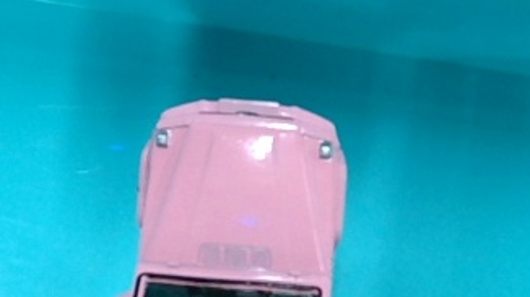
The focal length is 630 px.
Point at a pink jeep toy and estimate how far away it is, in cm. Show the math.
Position in the image: (241, 182)
Edges: (139, 210), (340, 226)
Span in the image = sqrt((340 - 139)^2 + (226 - 210)^2) = 202 px
Real span ≈ 4.9 cm
Depth = focal length * real span / span in the image = 630 * 4.9 / 202 = 15.3 cm
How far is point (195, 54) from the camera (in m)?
0.214
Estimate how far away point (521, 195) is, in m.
0.243
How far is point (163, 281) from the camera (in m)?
0.144
